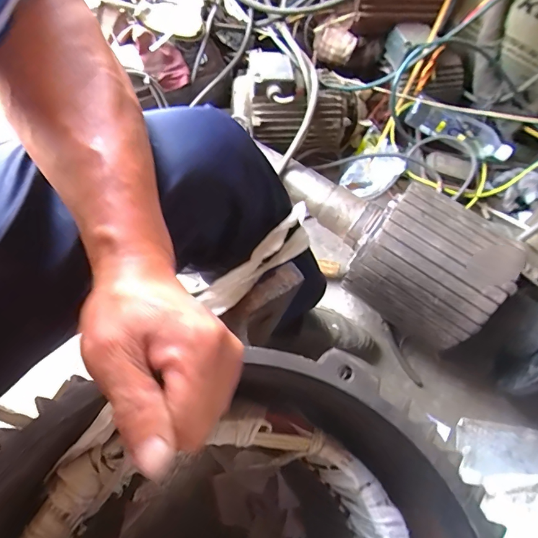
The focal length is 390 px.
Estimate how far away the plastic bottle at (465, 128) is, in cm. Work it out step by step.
Opposite edges: (410, 108), (512, 154)
Physical size ≈ 24.9 cm
Size in pixels = √((512 − 410)² + (154 − 108)²) = 112 px
Depth = focal length × physical size ÷ size in pixels = 390 × 24.9 ÷ 112 = 86.7 cm
